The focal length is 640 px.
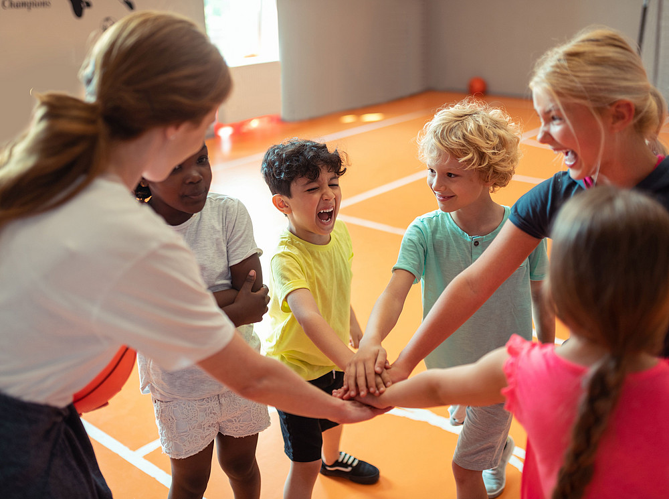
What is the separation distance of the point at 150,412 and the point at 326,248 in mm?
1390

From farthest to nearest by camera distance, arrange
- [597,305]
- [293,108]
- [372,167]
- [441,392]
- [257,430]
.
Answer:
1. [293,108]
2. [372,167]
3. [257,430]
4. [441,392]
5. [597,305]

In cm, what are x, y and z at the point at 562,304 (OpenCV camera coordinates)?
(41, 10, 115)

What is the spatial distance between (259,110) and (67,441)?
26.5ft

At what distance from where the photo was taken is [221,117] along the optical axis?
8.71 meters

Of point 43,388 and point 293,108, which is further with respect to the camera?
point 293,108

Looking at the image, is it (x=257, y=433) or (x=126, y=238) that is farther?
(x=257, y=433)

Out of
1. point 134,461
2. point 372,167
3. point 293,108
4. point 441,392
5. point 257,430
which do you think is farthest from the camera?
point 293,108

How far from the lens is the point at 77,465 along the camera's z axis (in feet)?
4.51

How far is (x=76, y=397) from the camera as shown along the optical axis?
1503 millimetres

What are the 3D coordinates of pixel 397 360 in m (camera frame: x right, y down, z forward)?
(0.20, 0.35, 2.04)

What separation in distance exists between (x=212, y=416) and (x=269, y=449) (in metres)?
0.84

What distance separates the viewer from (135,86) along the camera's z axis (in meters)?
1.21

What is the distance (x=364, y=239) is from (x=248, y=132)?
165 inches

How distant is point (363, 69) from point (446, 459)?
8.59m

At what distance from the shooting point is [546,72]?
1669mm

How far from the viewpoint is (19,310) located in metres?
1.14

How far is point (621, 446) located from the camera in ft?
3.74

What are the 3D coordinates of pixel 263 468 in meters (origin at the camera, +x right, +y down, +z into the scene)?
(-0.29, 0.90, 2.65)

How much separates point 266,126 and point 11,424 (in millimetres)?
8031

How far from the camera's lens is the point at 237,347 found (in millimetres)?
1368

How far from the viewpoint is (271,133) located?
8562 mm

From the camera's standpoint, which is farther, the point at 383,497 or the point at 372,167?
the point at 372,167
